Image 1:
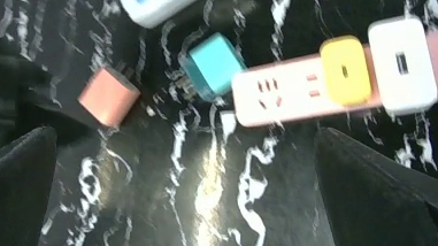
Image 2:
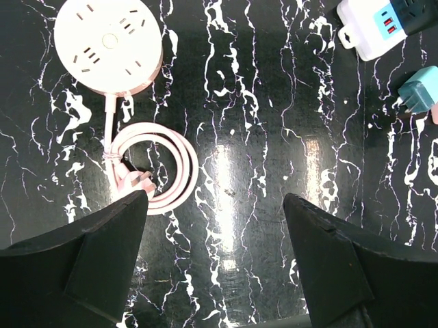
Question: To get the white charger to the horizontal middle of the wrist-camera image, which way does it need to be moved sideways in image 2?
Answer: right

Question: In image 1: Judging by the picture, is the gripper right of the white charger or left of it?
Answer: left

